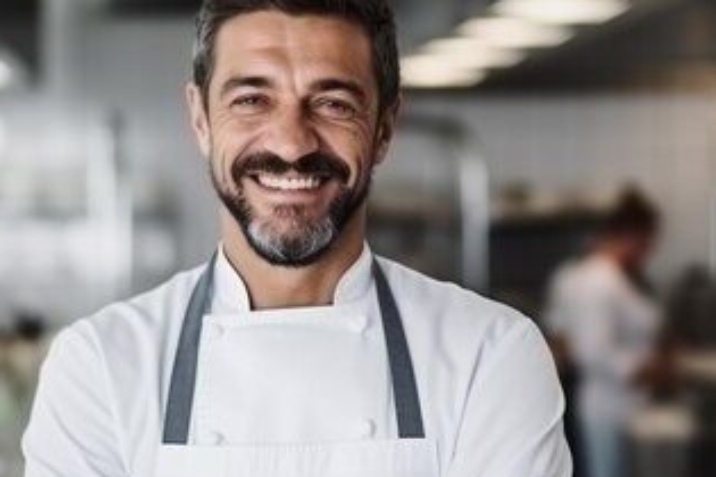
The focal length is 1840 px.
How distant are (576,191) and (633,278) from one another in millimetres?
1442

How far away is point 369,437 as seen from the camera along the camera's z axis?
192cm

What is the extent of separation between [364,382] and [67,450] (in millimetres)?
324

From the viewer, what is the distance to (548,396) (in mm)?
1905

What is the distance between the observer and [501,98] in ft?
28.7

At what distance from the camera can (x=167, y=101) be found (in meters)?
8.64

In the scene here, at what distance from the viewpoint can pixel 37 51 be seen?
5473 mm

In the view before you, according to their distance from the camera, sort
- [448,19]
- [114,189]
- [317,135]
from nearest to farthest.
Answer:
1. [317,135]
2. [448,19]
3. [114,189]

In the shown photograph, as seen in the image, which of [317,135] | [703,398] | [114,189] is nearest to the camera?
[317,135]

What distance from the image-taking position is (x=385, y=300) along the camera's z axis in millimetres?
2017

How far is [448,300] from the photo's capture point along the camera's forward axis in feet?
6.60

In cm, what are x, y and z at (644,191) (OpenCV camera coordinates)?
(135, -22, 871)

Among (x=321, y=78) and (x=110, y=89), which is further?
(x=110, y=89)

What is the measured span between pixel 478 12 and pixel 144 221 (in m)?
3.88

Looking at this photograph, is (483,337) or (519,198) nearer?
(483,337)

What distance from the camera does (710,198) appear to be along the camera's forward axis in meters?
8.77

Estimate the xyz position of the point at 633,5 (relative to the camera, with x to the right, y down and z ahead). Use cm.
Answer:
(63, -53, 424)

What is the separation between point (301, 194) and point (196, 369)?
0.23 metres

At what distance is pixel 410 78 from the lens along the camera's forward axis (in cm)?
721

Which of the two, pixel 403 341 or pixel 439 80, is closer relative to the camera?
pixel 403 341

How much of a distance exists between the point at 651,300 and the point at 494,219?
1.51 metres

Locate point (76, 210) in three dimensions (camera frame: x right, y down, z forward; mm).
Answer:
(-1283, -130, 8333)

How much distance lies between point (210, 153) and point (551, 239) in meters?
6.95
